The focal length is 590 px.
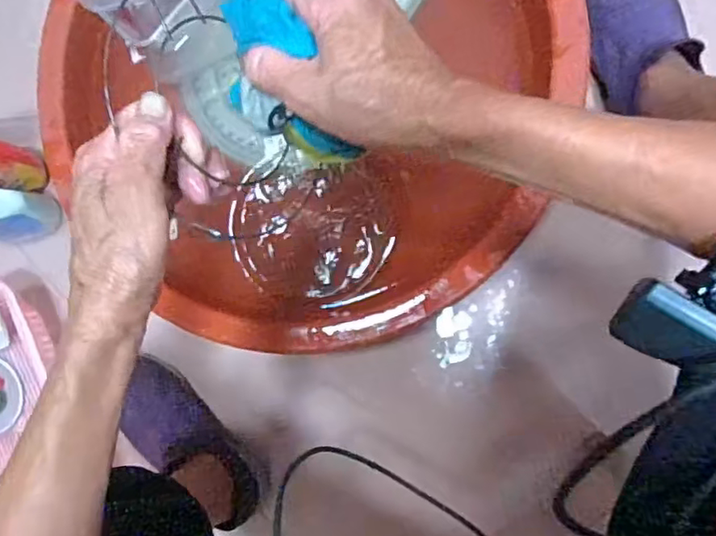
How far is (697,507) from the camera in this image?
0.349 m

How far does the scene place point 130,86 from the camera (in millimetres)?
627

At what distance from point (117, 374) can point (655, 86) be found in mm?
544

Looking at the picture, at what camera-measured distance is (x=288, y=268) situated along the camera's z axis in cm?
64.0

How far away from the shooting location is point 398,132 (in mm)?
275

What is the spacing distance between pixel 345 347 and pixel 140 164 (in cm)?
35.0

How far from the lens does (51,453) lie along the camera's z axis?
0.248 metres

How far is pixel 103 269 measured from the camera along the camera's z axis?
10.56 inches

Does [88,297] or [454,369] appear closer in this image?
[88,297]

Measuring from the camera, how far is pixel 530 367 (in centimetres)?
71.2

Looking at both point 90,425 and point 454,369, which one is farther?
point 454,369

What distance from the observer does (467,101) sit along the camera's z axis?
266mm

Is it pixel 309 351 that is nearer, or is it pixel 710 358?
pixel 710 358

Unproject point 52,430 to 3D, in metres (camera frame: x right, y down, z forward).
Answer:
(-0.138, 0.074, 0.251)

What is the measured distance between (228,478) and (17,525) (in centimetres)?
44.2

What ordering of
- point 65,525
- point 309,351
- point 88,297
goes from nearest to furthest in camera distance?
point 65,525 → point 88,297 → point 309,351

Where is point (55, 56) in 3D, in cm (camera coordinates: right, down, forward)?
(-31.9, -22.3, 59.3)

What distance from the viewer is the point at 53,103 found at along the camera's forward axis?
59.0 centimetres

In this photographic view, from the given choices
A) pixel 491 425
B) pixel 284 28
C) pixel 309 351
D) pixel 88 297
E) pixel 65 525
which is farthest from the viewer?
pixel 491 425

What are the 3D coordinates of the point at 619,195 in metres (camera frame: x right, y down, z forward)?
(0.101, -0.028, 0.252)

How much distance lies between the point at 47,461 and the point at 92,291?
3.13 inches

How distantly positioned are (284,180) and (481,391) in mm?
331

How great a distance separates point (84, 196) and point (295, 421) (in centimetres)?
49.9
